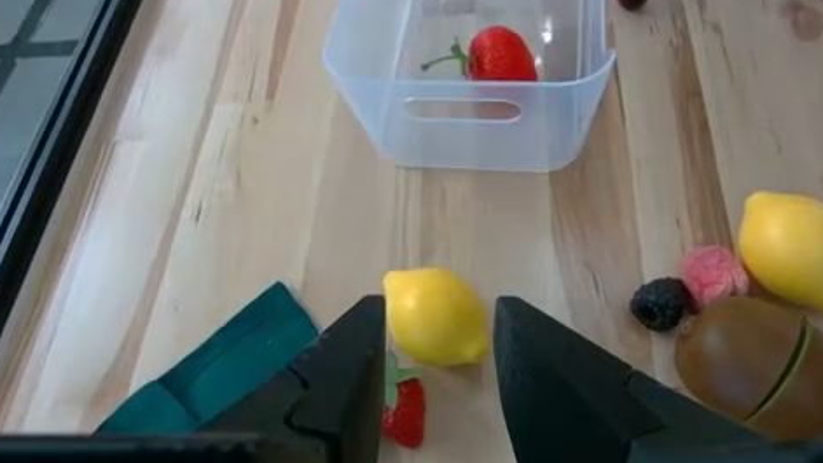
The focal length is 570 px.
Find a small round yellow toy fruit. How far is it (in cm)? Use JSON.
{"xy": [435, 310], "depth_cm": 26.1}
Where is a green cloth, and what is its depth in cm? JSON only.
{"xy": [268, 332], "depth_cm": 30.2}
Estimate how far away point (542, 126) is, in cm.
28.1
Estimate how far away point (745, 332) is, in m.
0.224
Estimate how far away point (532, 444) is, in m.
0.085
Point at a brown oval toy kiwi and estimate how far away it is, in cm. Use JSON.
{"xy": [766, 369], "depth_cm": 21.6}
